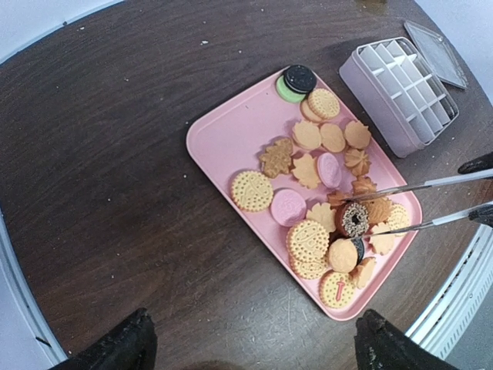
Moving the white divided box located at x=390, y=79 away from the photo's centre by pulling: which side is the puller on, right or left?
Right

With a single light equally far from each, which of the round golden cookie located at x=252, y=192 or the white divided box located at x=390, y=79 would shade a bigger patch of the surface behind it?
The white divided box

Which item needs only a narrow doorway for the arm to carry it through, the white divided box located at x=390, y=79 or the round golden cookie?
The round golden cookie

